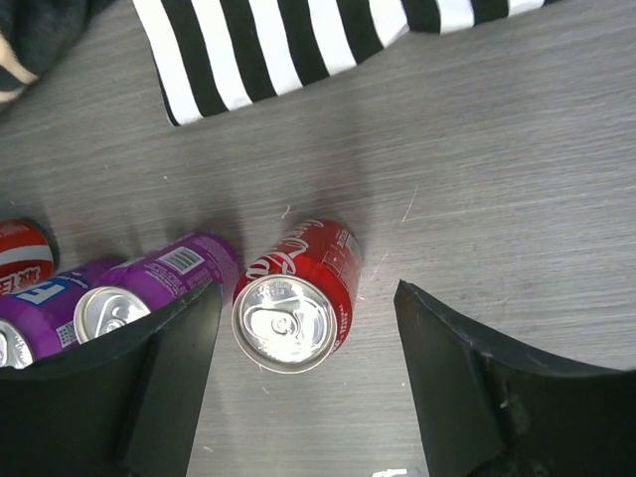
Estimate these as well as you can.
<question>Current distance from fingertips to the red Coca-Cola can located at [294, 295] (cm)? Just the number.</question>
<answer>4.2</answer>
